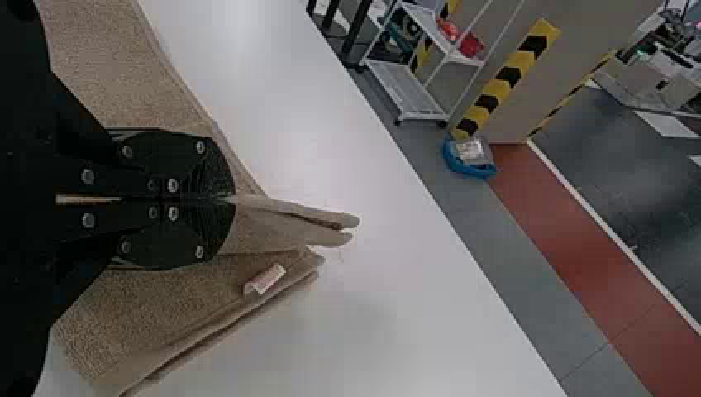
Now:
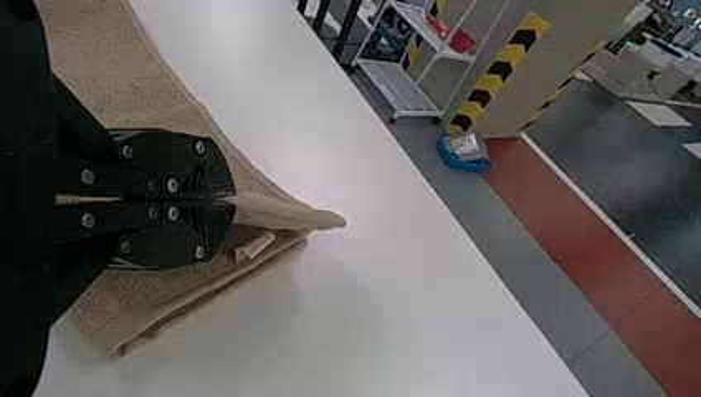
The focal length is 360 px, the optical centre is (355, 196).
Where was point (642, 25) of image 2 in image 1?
[653, 35]
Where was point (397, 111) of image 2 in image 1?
[403, 114]
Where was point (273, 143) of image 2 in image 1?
[277, 152]
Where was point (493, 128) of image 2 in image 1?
[499, 133]
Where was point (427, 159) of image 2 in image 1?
[431, 163]
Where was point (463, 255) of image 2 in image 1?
[464, 274]
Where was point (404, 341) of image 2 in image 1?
[400, 363]
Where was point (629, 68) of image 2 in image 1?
[638, 77]
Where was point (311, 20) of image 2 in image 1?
[320, 19]
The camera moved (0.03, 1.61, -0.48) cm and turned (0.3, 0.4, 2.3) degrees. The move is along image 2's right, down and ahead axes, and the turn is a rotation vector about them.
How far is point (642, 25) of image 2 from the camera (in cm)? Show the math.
Same point in image 1: (653, 35)
Lens distortion: small
Corrected for the turn = (653, 35) rotated by (-0.3, -0.4, -2.3) degrees = (641, 26)
Disparity in x = 641 - 642 = -1 px, too small to triangulate
Depth ≈ 794.5 cm
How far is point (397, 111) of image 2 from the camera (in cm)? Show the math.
Same point in image 1: (403, 114)
Lens distortion: small
Corrected for the turn = (403, 114) rotated by (-0.3, -0.4, -2.3) degrees = (397, 114)
Disparity in y = 114 - 111 = 3 px, too small to triangulate
Depth ≈ 211.5 cm
